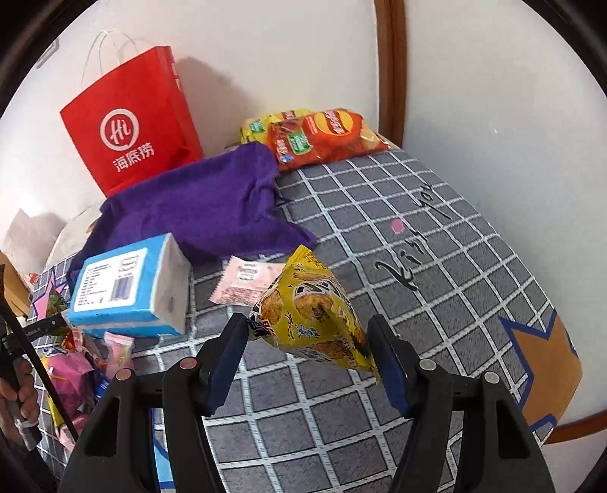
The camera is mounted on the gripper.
Between the yellow snack packet at pixel (315,315) and the pink packet at pixel (247,283), which is nearer the lens? Answer in JSON.
Answer:
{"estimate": "yellow snack packet"}
How much more depth does the red paper bag at pixel (133,121) have than the blue tissue pack at pixel (129,288), in inches? Answer in JSON.
Answer:
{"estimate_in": 4}
Next, the distance between the purple towel at pixel (205,205) and the yellow snack packet at pixel (315,315). Give it in inches. Answer in JSON.
Answer:
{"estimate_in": 11}
please estimate depth for the purple towel at pixel (205,205)
Give it in inches. Answer in JSON.
Answer:
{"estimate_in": 12}
Guess how far point (361,392) is from the lens. Give it in inches. Answer in JSON.
Answer:
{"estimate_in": 6}
Which object lies further away from the lens, point (308,330) or point (128,335)? Answer in JSON.
Answer:
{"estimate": "point (128,335)"}
In three-dimensional space, how far apart are the pink packet at pixel (247,283) and the red paper bag at pixel (133,121), in inches? Answer in JSON.
Answer:
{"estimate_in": 14}
Is point (152,184) more than 6.3 inches from where the picture was taken? Answer in JSON.
Answer:
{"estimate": true}
